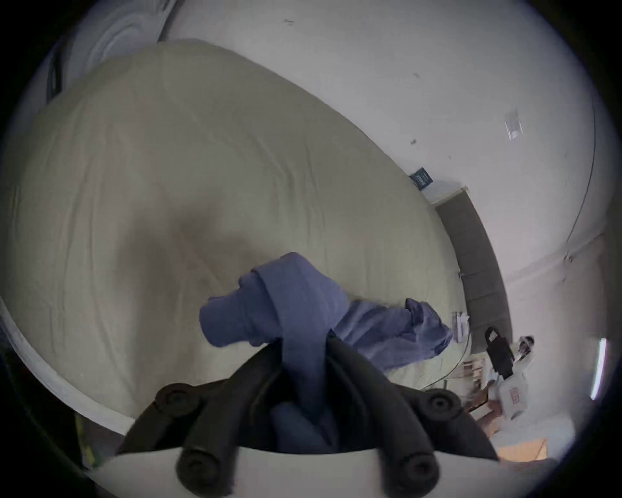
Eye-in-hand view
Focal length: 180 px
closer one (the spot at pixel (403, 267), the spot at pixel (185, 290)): the spot at pixel (185, 290)
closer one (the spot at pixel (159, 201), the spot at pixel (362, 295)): the spot at pixel (159, 201)
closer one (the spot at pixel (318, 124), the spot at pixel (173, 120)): the spot at pixel (173, 120)
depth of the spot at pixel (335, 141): 20.8 inches
